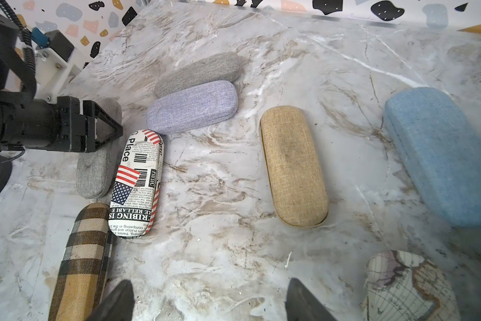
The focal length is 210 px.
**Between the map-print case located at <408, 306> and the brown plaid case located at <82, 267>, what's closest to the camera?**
The map-print case is nearer the lens.

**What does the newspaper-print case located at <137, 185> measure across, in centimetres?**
It's about 6.5 centimetres across.

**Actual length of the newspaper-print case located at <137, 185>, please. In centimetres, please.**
around 15.6 centimetres

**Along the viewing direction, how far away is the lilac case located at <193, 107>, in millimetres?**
About 341 millimetres.

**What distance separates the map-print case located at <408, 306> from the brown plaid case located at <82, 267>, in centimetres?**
That's roughly 33.0 centimetres.

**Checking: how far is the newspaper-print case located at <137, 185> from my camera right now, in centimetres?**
The newspaper-print case located at <137, 185> sits about 30.5 centimetres away.

